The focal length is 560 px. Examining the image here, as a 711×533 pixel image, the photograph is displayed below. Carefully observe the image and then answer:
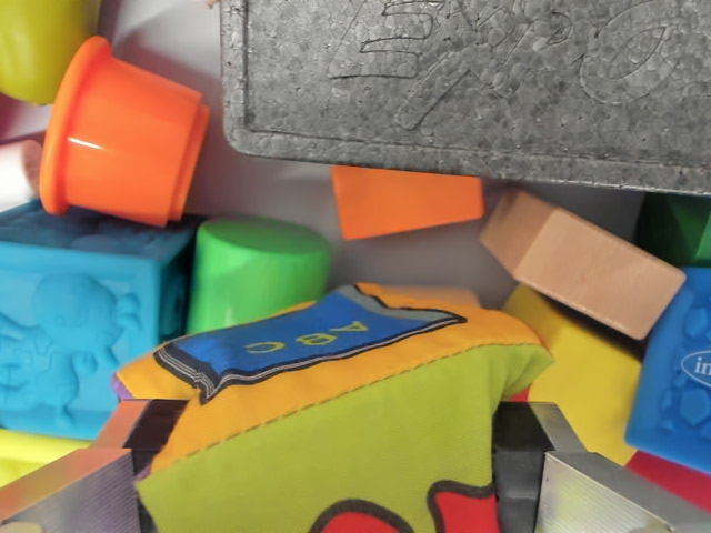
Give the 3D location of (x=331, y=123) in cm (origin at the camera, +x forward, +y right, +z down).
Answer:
(13.5, -0.8, -3.5)

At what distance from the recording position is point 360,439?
91mm

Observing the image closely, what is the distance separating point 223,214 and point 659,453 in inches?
6.00

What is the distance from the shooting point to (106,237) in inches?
6.17

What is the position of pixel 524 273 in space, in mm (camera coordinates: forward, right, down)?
(157, 45, 2)

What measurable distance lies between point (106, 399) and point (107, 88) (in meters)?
0.083

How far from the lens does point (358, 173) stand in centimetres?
16.5

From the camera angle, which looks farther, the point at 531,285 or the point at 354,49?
the point at 531,285

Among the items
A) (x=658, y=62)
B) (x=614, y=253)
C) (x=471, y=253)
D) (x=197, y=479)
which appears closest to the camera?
(x=197, y=479)

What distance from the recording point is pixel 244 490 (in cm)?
8.5

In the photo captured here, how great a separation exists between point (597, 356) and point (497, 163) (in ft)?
0.240

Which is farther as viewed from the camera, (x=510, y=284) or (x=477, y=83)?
(x=510, y=284)

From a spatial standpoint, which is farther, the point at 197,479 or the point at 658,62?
the point at 658,62

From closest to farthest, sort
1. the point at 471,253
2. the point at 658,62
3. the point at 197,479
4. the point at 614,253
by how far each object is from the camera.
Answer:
the point at 197,479 → the point at 658,62 → the point at 614,253 → the point at 471,253

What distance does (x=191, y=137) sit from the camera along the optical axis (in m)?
0.151

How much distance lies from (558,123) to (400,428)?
0.254 ft

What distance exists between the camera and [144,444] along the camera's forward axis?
0.296 feet

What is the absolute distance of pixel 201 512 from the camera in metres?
0.084

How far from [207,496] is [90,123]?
0.333 ft

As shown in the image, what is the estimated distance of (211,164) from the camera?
19.0 cm

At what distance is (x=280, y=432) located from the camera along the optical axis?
87 millimetres

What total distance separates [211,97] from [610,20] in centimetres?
11.9

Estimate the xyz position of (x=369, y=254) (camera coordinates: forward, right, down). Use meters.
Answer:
(0.201, 0.002, -0.005)
